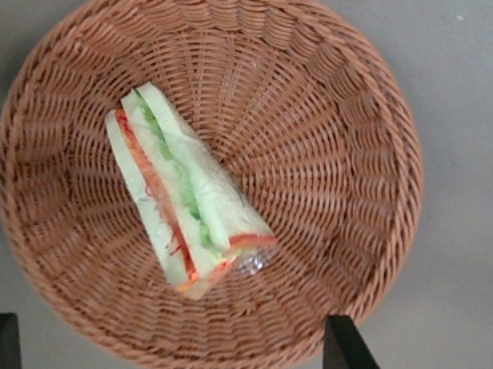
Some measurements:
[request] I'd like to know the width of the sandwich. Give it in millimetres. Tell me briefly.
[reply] Probably around 61 mm.
